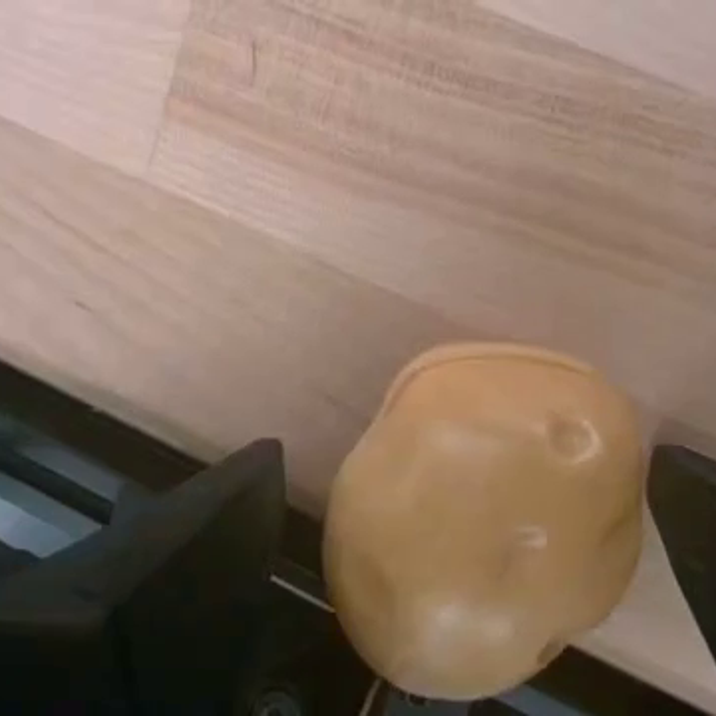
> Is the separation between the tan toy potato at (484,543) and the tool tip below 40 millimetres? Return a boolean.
true
